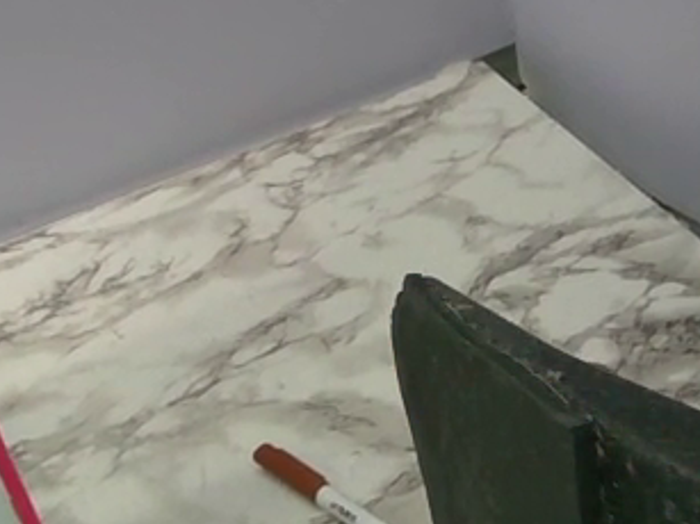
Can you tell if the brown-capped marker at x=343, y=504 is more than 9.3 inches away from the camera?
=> yes
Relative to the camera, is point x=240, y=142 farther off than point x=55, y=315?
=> yes
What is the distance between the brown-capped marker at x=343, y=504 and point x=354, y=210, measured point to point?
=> 9.3 inches
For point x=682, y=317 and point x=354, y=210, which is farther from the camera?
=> point x=354, y=210
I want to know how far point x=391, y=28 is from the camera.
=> 29.1 inches
